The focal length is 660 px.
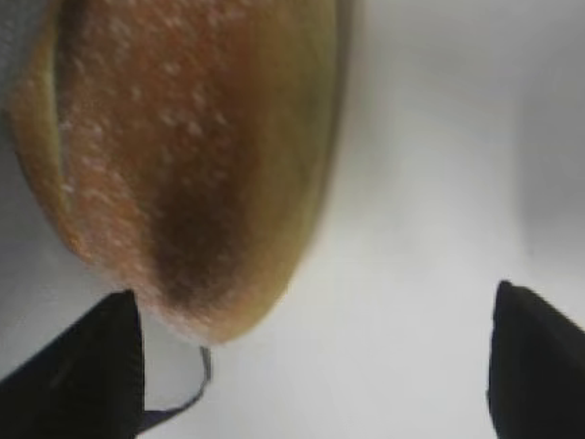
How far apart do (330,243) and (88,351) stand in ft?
0.316

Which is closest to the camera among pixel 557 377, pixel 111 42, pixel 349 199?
pixel 557 377

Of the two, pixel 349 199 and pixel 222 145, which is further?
pixel 349 199

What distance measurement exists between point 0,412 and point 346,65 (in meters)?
0.112

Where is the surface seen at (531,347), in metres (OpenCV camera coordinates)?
(0.035, 0.019, 0.098)

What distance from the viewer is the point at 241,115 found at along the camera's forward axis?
0.128 metres

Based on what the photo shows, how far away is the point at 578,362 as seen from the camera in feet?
0.293

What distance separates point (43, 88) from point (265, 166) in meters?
0.049

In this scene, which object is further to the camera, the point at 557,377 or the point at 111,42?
the point at 111,42

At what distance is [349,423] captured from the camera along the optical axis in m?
0.199

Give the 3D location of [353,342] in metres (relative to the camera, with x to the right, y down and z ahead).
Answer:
(0.017, 0.035, 0.190)

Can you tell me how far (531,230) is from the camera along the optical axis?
148 mm

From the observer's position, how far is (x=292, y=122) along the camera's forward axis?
14.0cm

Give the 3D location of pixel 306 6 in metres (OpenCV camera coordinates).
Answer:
(0.003, -0.044, 0.135)

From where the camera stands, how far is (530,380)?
3.92 inches

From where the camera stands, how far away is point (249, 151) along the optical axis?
131mm

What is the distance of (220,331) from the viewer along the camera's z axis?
15.8 centimetres

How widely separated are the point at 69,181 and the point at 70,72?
23 mm

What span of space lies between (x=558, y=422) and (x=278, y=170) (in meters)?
0.075

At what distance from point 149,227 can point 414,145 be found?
2.63 inches

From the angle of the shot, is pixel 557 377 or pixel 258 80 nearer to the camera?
pixel 557 377

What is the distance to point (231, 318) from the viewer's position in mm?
155

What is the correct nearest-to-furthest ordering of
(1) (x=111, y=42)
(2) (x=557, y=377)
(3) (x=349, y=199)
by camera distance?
(2) (x=557, y=377)
(1) (x=111, y=42)
(3) (x=349, y=199)
